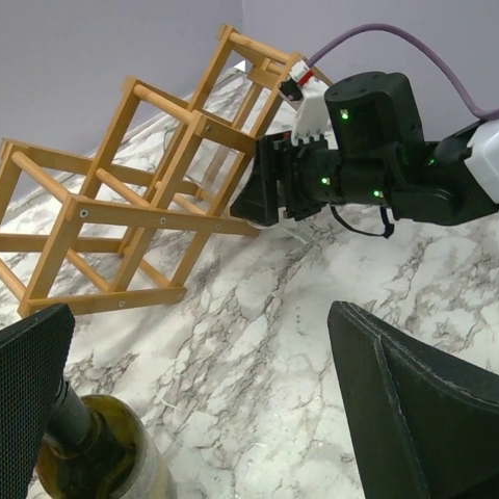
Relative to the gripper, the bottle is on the left.
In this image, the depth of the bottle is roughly 27.9 cm.
